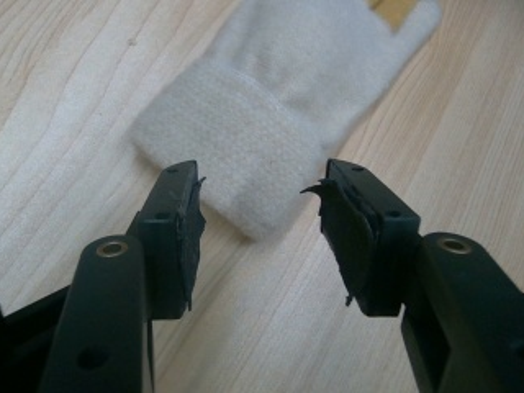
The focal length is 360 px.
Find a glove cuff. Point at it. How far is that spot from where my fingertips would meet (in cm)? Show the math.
Where the fingertips would meet: pixel (270, 202), depth ~ 11.2 cm
Glove cuff: pixel (236, 156), depth ~ 14.6 cm
Forward = object depth - fingertip depth = 14.6 - 11.2 = 3.4 cm
Right of the fingertips ~ -1.1 cm
Down from the fingertips ~ -1.8 cm
Total distance = sqrt(forward**2 + right**2 + down**2) = sqrt(3.4**2 + (-1.1)**2 + (-1.8)**2) = 4.0 cm
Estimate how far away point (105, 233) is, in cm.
14.3
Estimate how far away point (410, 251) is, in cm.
7.7
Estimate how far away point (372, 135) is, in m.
0.18
